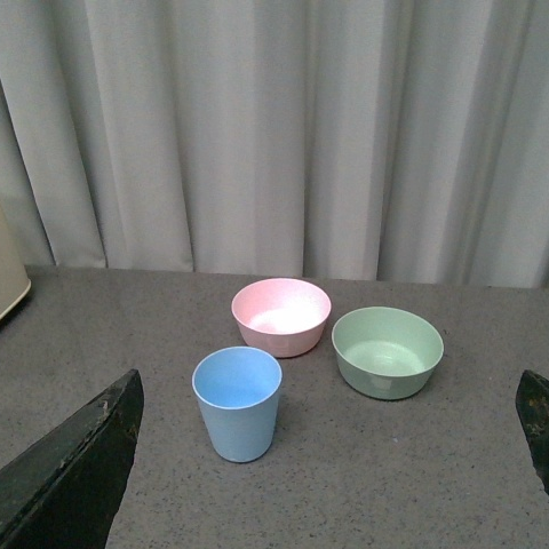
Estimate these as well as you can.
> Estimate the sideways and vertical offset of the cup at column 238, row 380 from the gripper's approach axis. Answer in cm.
Shift 5.1 centimetres left and 23.0 centimetres down.
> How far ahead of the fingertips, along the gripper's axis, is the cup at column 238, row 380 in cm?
I'd say 25.1 centimetres.
